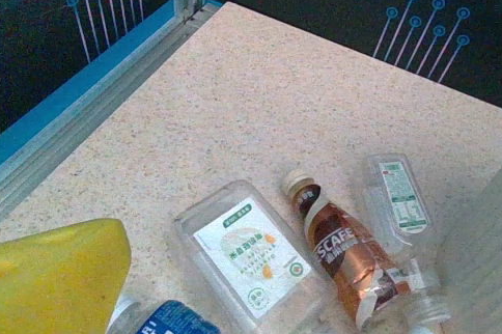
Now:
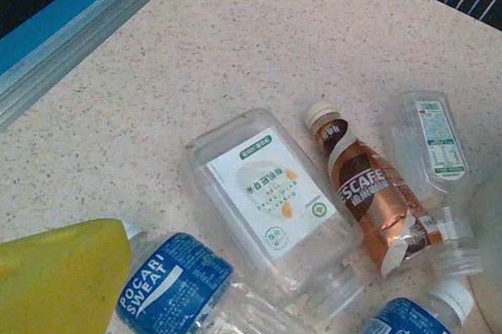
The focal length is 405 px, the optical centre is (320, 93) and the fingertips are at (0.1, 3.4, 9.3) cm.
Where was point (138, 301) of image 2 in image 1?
out of view
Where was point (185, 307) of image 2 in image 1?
out of view
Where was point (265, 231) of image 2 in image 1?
[247, 293]
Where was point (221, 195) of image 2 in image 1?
[207, 262]
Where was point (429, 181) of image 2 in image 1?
[396, 235]
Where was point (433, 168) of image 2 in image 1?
[398, 223]
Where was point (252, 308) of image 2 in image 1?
out of view
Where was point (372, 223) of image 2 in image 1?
[345, 278]
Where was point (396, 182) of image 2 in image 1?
[365, 238]
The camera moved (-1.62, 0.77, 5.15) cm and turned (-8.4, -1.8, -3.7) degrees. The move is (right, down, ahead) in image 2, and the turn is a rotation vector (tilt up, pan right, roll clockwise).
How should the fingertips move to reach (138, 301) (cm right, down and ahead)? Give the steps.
Same point in image 1: out of view, so can't triangulate
Depth ≈ 23.8 cm
Right of the camera = (x − centre x) × depth ÷ focal length = (138 − 320) × 23.8 ÷ 405 = -10.7 cm
Down from the camera = (y − centre y) × depth ÷ focal length = (301 − 93) × 23.8 ÷ 405 = 12.2 cm
Offset = (right, down, depth) − fingertips = (-10.7, 12.2, 23.8) − (0.1, 3.4, 9.3) = (-10.8, 8.8, 14.5) cm
Would closing now pinch that exact spot? no
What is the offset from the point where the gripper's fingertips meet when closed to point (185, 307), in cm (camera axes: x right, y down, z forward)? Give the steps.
Same point in image 1: out of view, so can't triangulate
Depth ≈ 23.7 cm
Right of the camera ≈ -8.0 cm
Down from the camera ≈ 12.7 cm
Offset = (right, down, depth) − fingertips = (-8.0, 12.7, 23.7) − (0.1, 3.4, 9.3) = (-8.1, 9.3, 14.4) cm
Would closing now pinch that exact spot? no
